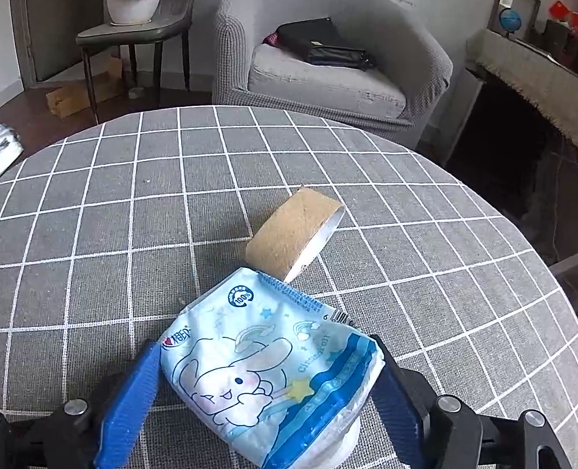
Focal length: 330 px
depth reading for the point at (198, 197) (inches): 7.4
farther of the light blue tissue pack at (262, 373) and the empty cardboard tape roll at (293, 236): empty cardboard tape roll
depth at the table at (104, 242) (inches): 6.0
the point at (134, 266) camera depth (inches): 5.7
